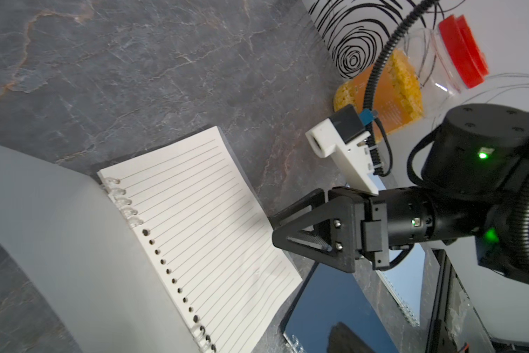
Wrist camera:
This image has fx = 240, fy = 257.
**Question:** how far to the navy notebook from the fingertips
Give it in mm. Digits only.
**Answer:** 274

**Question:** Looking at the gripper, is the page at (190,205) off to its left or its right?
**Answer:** left

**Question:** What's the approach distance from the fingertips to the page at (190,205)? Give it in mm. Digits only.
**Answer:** 150

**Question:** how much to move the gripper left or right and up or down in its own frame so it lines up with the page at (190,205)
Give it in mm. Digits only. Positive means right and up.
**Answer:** [-44, -29]

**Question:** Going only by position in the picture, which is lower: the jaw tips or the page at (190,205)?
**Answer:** the jaw tips

